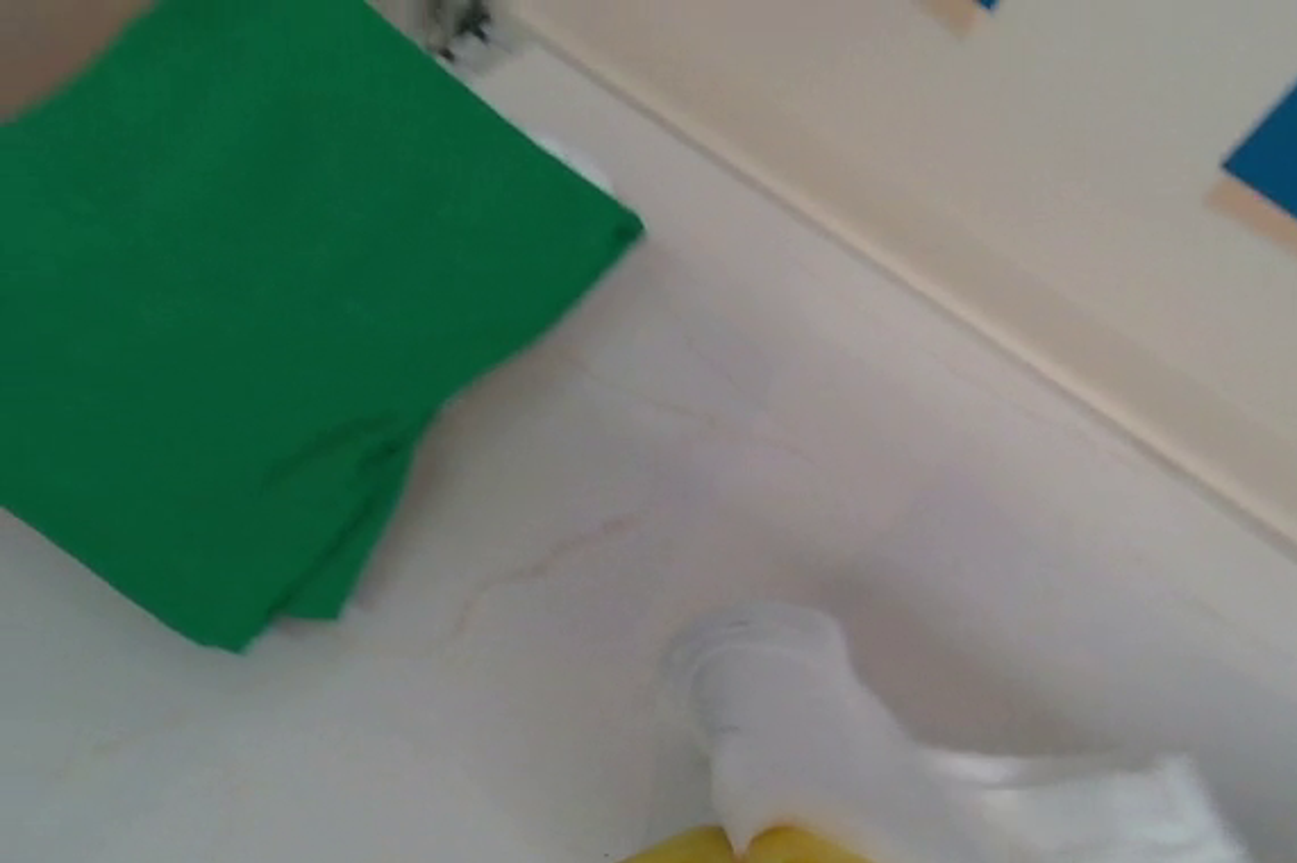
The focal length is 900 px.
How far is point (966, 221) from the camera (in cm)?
47.1
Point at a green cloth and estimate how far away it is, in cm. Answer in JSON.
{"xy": [228, 296], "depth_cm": 26.8}
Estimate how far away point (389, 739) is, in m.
0.291
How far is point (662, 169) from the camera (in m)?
0.471
